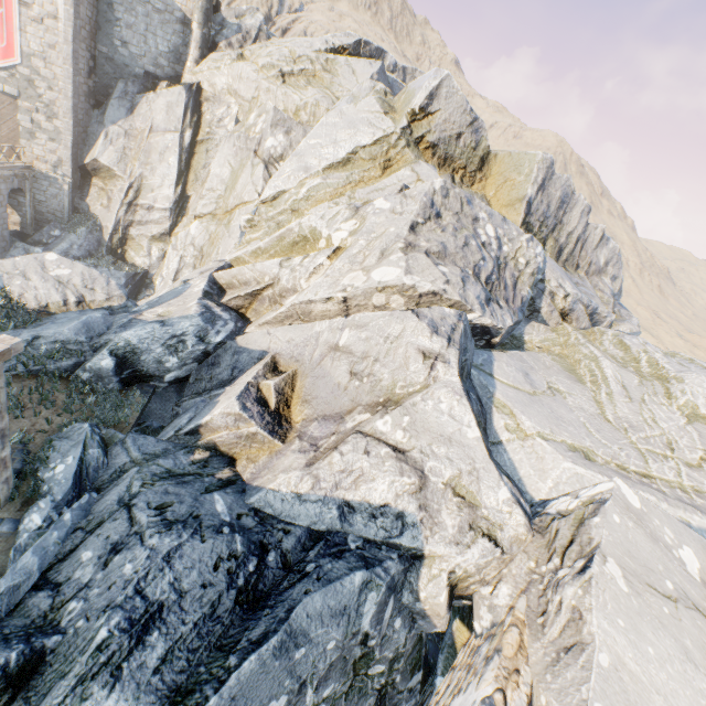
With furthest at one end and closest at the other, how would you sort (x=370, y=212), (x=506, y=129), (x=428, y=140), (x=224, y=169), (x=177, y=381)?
(x=506, y=129), (x=224, y=169), (x=428, y=140), (x=370, y=212), (x=177, y=381)

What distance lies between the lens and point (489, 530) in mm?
4934

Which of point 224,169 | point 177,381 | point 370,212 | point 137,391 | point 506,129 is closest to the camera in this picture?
point 137,391

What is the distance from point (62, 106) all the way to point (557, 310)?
3253cm

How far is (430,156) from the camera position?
702 inches

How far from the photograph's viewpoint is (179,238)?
21.0 m

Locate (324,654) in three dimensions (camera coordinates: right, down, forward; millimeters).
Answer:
(-328, 3519, 4117)

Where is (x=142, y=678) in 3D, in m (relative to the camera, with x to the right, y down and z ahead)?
(-2.08, 3.23, 3.49)

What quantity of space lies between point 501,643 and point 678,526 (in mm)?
2907

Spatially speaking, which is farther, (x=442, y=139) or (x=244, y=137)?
(x=244, y=137)

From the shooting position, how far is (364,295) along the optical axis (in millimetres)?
8898

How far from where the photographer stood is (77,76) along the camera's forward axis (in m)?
23.0

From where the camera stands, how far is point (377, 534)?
505 cm

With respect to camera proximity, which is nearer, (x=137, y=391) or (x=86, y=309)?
(x=137, y=391)

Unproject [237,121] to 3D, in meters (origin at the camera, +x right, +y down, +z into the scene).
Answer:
(-7.92, -15.89, 24.27)

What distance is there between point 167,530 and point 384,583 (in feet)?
9.78

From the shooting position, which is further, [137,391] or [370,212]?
[370,212]

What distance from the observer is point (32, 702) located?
3422 mm

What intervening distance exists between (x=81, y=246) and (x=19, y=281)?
53.2 feet

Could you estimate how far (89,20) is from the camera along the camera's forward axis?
23.0 meters

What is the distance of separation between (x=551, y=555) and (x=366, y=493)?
8.26 feet

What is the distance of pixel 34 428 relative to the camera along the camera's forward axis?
740cm

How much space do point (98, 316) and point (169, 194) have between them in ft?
57.6
